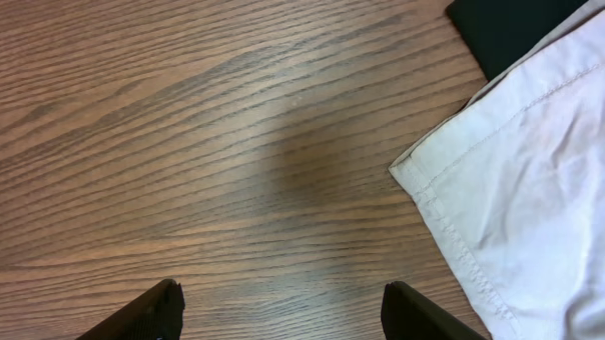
how should u move the fingers to reach the black cloth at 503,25 (side, height, depth)
No need to be exact.
Right 144 mm, then up 75 mm, then forward 162 mm
Would the fabric at 501,176 remain out ahead of the end effector after it moves 70 mm forward?
Yep
Left or right: which way must the jaws travel to line up with the fabric at 501,176?
Right
